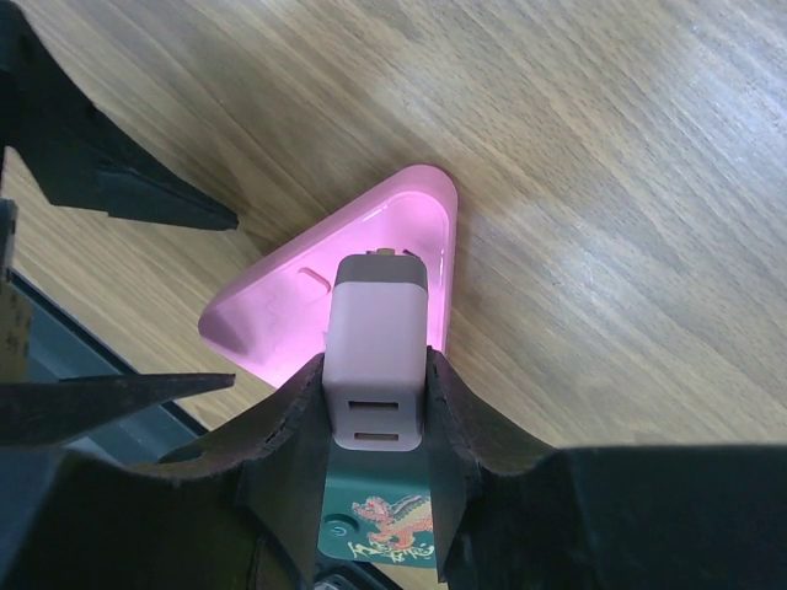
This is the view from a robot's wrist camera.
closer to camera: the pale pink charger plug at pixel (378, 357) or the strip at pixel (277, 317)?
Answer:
pale pink charger plug
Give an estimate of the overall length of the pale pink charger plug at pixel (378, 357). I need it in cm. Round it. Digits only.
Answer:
6
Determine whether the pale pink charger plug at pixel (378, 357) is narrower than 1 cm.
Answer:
No
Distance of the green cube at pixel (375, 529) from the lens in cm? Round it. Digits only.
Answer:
19
